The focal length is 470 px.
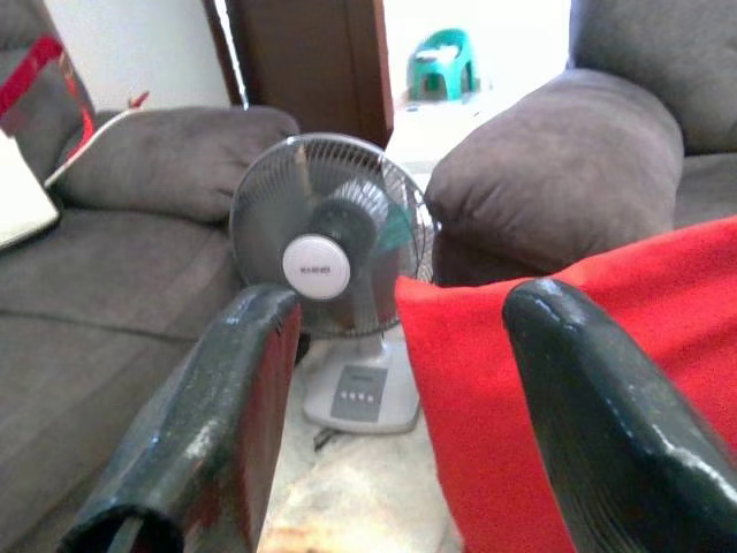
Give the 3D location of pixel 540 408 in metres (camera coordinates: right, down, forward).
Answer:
(0.032, 0.025, 0.086)

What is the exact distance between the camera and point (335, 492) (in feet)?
2.70

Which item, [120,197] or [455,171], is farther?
[120,197]

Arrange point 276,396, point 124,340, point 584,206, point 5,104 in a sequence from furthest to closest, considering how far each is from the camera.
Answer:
point 5,104 → point 124,340 → point 584,206 → point 276,396

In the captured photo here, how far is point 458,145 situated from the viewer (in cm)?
58.1

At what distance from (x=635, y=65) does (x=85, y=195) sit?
3.531 feet

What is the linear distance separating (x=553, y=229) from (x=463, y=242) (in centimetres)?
10.8

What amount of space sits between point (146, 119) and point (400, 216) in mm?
599

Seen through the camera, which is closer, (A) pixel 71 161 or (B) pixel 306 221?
(B) pixel 306 221

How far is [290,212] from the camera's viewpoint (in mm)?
691

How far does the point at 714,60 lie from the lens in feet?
2.62

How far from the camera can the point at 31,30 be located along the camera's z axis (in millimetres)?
1014

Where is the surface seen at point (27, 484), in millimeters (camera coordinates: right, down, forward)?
(-409, 254, 550)

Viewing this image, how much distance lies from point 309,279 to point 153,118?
533 mm

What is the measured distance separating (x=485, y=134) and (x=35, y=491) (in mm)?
704

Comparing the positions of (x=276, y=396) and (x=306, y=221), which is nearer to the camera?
(x=276, y=396)

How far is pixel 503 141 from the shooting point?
549 millimetres

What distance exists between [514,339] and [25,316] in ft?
2.29

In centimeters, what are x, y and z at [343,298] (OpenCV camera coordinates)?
(-4.2, 4.1, 70.9)

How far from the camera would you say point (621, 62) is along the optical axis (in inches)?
33.66

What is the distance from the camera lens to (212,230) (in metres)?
0.80

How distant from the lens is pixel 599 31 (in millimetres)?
864

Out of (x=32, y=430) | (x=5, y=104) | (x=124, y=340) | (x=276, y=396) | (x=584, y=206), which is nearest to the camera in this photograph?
(x=276, y=396)
